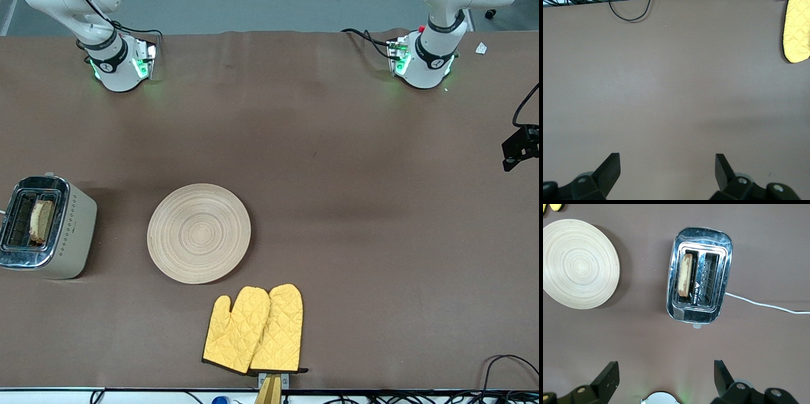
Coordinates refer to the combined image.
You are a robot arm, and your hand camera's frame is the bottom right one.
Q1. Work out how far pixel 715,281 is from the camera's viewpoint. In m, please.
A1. 0.427 m.

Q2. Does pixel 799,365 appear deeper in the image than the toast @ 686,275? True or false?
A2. True.

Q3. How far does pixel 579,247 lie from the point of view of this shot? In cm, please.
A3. 56.1 cm.

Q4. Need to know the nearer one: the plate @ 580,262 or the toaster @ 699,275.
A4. The toaster.

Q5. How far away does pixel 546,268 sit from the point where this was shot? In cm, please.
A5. 56.9 cm.

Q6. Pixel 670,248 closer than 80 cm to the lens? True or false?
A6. True.

